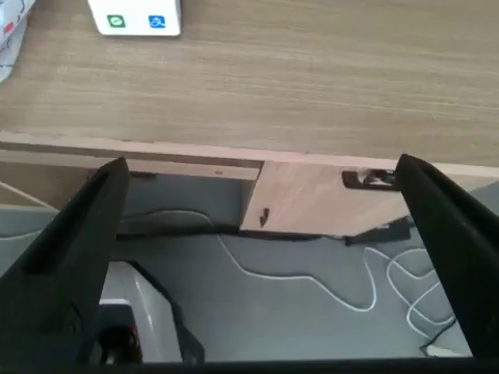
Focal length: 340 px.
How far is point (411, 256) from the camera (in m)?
1.090
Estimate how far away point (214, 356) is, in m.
0.970
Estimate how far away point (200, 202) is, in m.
1.074
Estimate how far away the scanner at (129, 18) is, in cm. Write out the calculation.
Real size ≈ 9.6 cm
Edge pixels: (94, 18), (180, 18)
Apparent size = 180 - 94 = 86 px
Distance = focal length * real size / apparent size = 340 * 9.6 / 86 = 38.0 cm
